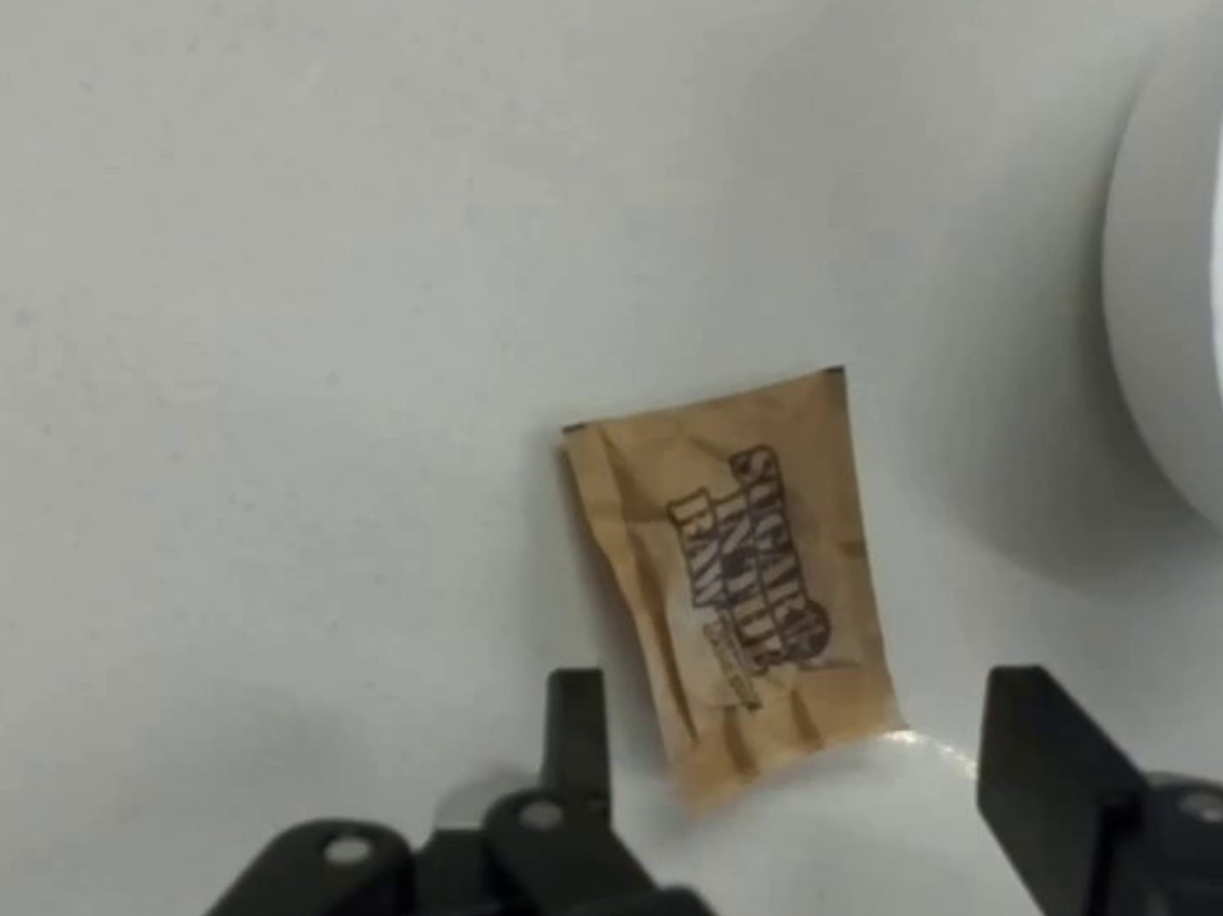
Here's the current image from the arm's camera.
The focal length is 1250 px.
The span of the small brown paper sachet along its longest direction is 6 cm.
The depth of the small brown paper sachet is 20 cm.
